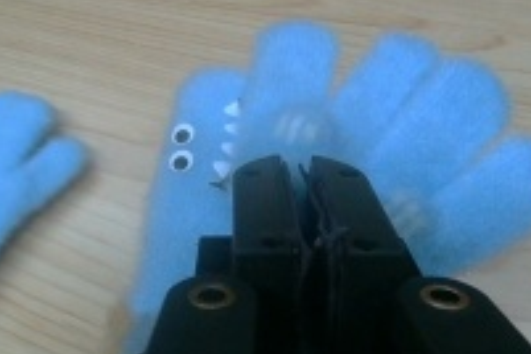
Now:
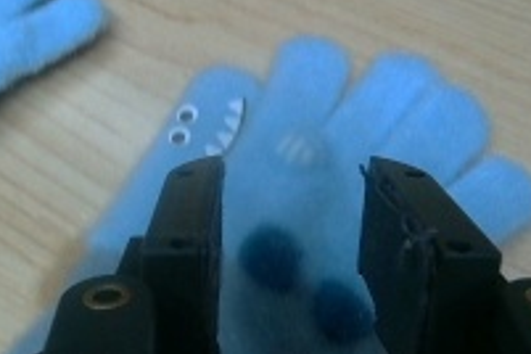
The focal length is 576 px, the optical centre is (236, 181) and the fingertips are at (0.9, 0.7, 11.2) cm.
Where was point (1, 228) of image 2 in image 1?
[36, 336]
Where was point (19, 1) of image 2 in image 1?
[16, 152]
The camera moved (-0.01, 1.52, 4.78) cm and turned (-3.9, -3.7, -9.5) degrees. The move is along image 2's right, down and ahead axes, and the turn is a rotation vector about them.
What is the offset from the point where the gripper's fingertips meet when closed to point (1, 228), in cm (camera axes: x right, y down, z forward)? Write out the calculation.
In image 1: (36, 336)
Lens distortion: small
With the camera's turn undone = (36, 336) rotated by (3.9, 3.7, 9.5) degrees = (60, 261)
Disparity in x = 60 − 1 = 59 px
Pixels from centre = 60 − 236 = -176 px
Depth = (focal length × move right − pixels from centre × move ahead) / disparity = (576 × (-0.01) − (-176) × 4.78) / 59 = (-5.76 − (-841.28)) / 59 = 835.52 / 59 = 14.2 cm
Right of the camera = (x − centre x) × depth / focal length = (1 − 236) × 14.2 / 576 = -5.8 cm
Down from the camera = (y − centre y) × depth / focal length = (228 − 181) × 14.2 / 576 = 1.2 cm
Offset = (right, down, depth) − fingertips = (-5.8, 1.2, 14.2) − (0.9, 0.7, 11.2) = (-6.7, 0.5, 3.0) cm
Is that point where the fingertips would close? no
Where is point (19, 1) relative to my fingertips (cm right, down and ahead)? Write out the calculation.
In image 1: (16, 152)
Lens distortion: small
With the camera's turn undone = (16, 152) rotated by (3.9, 3.7, 9.5) degrees = (67, 81)
Disparity in y = 81 − 1 = 80 px
Pixels from centre = 81 − 181 = -100 px
Depth = (focal length × move down − pixels from centre × move ahead) / disparity = (576 × 1.52 − (-100) × 4.78) / 80 = (875.52 − (-478)) / 80 = 1353.52 / 80 = 16.9 cm
Right of the camera = (x − centre x) × depth / focal length = (19 − 236) × 16.9 / 576 = -6.4 cm
Down from the camera = (y − centre y) × depth / focal length = (1 − 181) × 16.9 / 576 = -5.3 cm
Offset = (right, down, depth) − fingertips = (-6.4, -5.3, 16.9) − (0.9, 0.7, 11.2) = (-7.3, -6.0, 5.7) cm
Is that point where the fingertips would close? no
